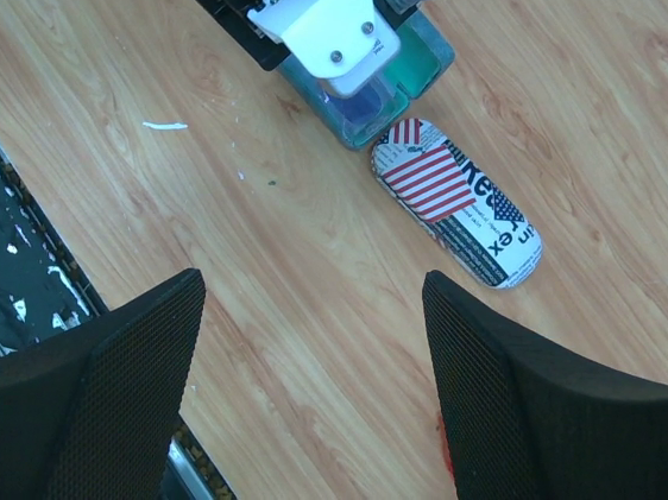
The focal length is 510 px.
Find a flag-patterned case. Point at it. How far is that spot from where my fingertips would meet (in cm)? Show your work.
Where the fingertips would meet: pixel (311, 279), depth ≈ 14.9 cm
Flag-patterned case: pixel (432, 178), depth ≈ 39.8 cm
Ahead = object depth − fingertip depth = 39.8 − 14.9 = 24.9 cm
Right of the fingertips ≈ 8.4 cm
Down from the fingertips ≈ -4.5 cm
Straight-line distance = √(ahead² + right² + down²) = √(24.9² + 8.4² + (-4.5)²) = 26.7 cm
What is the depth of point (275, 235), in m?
0.407
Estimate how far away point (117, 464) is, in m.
0.089
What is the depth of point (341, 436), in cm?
39.0
